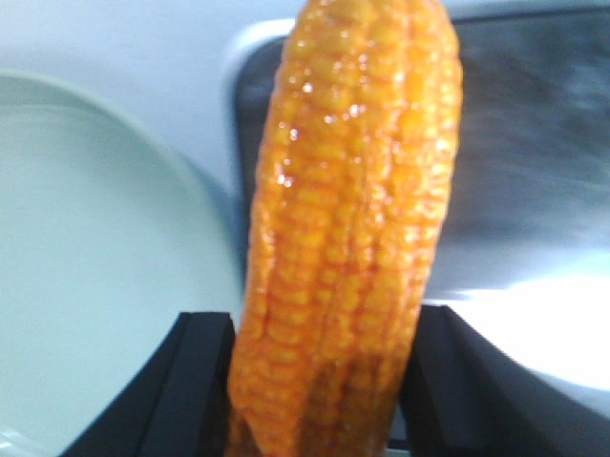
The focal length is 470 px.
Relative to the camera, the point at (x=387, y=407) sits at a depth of 95 millimeters.
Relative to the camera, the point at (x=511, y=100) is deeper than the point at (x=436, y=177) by 51 millimeters.
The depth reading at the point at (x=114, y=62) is 193 millimeters.
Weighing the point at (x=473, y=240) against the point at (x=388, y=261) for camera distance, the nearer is the point at (x=388, y=261).
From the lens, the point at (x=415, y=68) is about 87 millimeters away.
